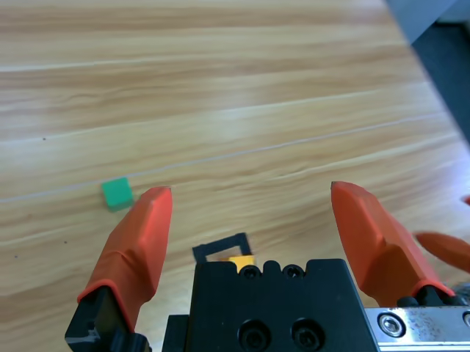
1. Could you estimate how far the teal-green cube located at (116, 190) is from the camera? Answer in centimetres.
45.8 cm
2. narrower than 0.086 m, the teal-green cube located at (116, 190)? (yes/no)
yes
